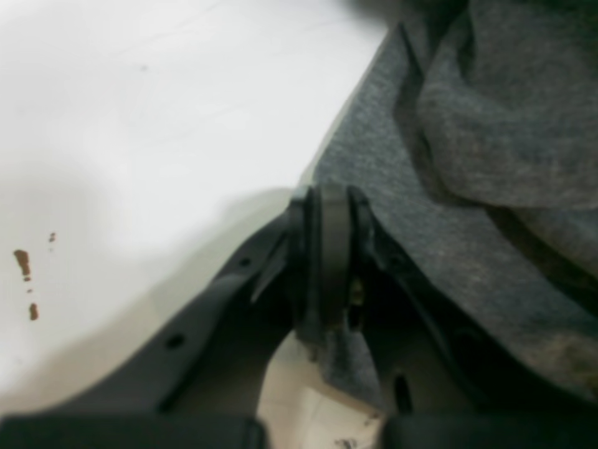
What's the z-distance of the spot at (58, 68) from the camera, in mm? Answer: 138 millimetres
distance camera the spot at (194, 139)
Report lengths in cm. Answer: 13.2 centimetres
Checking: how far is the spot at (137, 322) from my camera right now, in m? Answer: 0.124 metres
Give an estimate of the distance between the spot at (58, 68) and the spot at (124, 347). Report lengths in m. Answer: 0.109 metres
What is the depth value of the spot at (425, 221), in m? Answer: 0.120 metres
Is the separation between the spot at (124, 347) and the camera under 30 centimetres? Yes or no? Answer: yes
